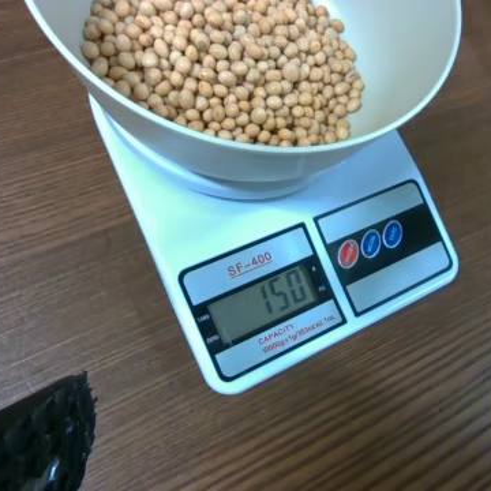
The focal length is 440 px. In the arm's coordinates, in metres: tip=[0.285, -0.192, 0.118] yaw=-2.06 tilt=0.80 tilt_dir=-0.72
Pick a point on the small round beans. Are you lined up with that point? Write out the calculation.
Small round beans: pixel (218, 62)
Spot straight below the gripper: (245, 397)
Gap right in the image ≈ -0.025 m
Gap up in the image ≈ 0.139 m
Image right, in the arm's axes = (cos(yaw), sin(yaw)) = (cos(-2.06), sin(-2.06)) = (-0.470, -0.883)
Image up, in the arm's axes = (-sin(yaw), cos(yaw)) = (0.883, -0.470)
Move = gap right × image right + gap up × image up = -0.025 × (-0.470, -0.883) + 0.139 × (0.883, -0.470) = (0.134, -0.043) m
New position = tip + move = (0.285, -0.192) + (0.134, -0.043) = (0.419, -0.235) m
Length of the move = √(0.134² + (-0.043)²) = 0.141 m
Lined up (within 0.02 m)? 0.141 ≥ 0.02, so no
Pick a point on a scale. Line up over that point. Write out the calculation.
Scale: pixel (186, 224)
Spot straight below the gripper: (245, 397)
Gap right in the image ≈ -0.035 m
Gap up in the image ≈ 0.078 m
Image right, in the arm's axes = (cos(yaw), sin(yaw)) = (cos(-2.06), sin(-2.06)) = (-0.470, -0.883)
Image up, in the arm's axes = (-sin(yaw), cos(yaw)) = (0.883, -0.470)
Move = gap right × image right + gap up × image up = -0.035 × (-0.470, -0.883) + 0.078 × (0.883, -0.470) = (0.085, -0.006) m
New position = tip + move = (0.285, -0.192) + (0.085, -0.006) = (0.370, -0.198) m
Length of the move = √(0.085² + (-0.006)²) = 0.085 m
Lined up before the move (within 0.02 m)? 0.085 ≥ 0.02, so no
